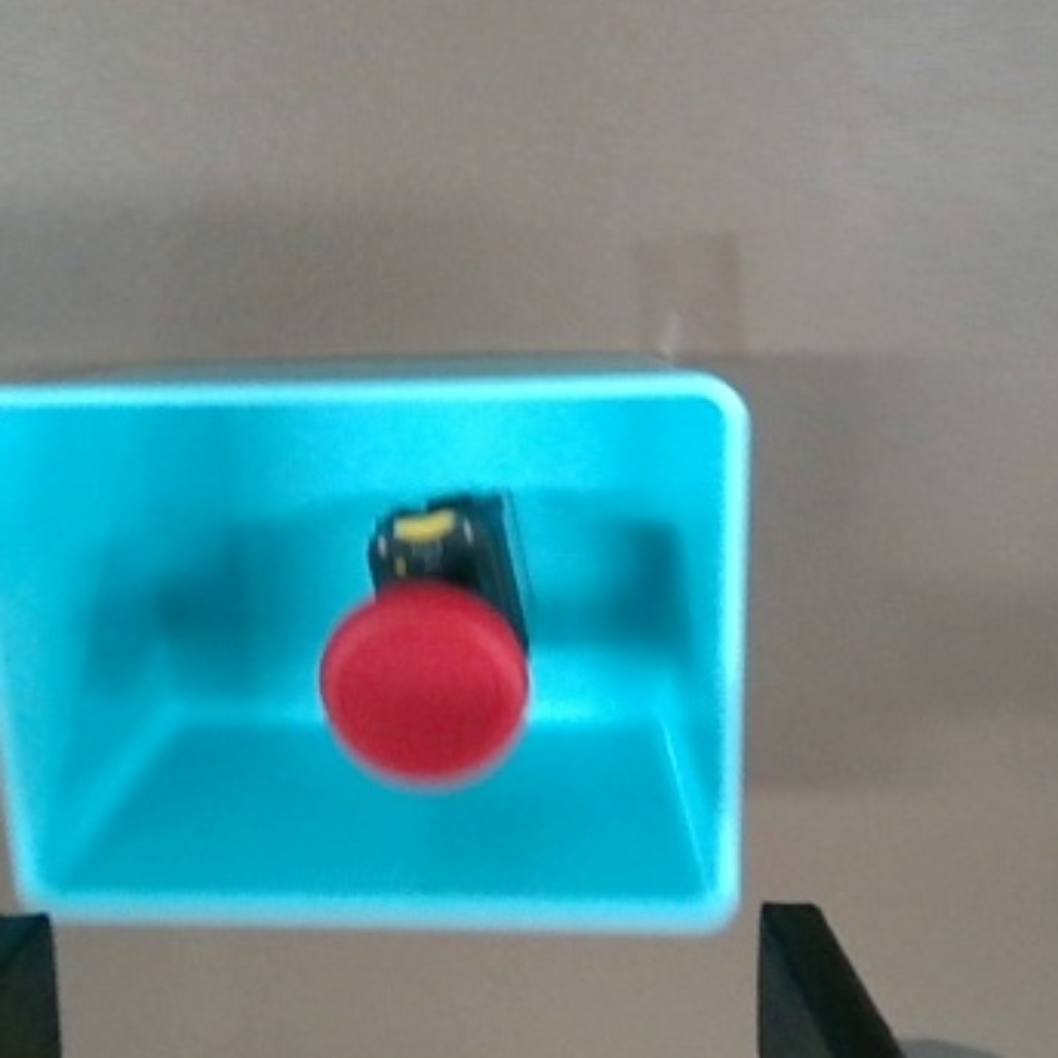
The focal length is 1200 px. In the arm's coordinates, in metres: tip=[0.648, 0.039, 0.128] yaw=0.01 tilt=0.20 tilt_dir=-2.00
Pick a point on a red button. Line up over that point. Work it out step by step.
Red button: at (422, 665)
Spot straight below the gripper: (456, 752)
Offset right in the picture ≈ -0.006 m
Offset up in the picture ≈ 0.017 m
Picture right, in the arm's axes = (cos(yaw), sin(yaw)) = (cos(0.01), sin(0.01)) = (1.000, 0.010)
Picture up, in the arm's axes = (-sin(yaw), cos(yaw)) = (-0.010, 1.000)
Move = offset right × picture right + offset up × picture up = -0.006 × (1.000, 0.010) + 0.017 × (-0.010, 1.000) = (-0.006, 0.017) m
Goal = tip + move = (0.648, 0.039) + (-0.006, 0.017) = (0.642, 0.056) m
Length of the move = √((-0.006)² + 0.017²) = 0.018 m
Lined up before the move (within 0.02 m)? 0.018 < 0.02, so yes
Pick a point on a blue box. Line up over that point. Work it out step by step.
Blue box: at (161, 533)
Spot straight below the gripper: (456, 752)
Offset right in the picture ≈ -0.080 m
Offset up in the picture ≈ 0.018 m
Picture right, in the arm's axes = (cos(yaw), sin(yaw)) = (cos(0.01), sin(0.01)) = (1.000, 0.010)
Picture up, in the arm's axes = (-sin(yaw), cos(yaw)) = (-0.010, 1.000)
Move = offset right × picture right + offset up × picture up = -0.080 × (1.000, 0.010) + 0.018 × (-0.010, 1.000) = (-0.080, 0.017) m
Goal = tip + move = (0.648, 0.039) + (-0.080, 0.017) = (0.568, 0.056) m
Length of the move = √((-0.080)² + 0.017²) = 0.082 m
Lined up before the move (within 0.02 m)? 0.082 ≥ 0.02, so no
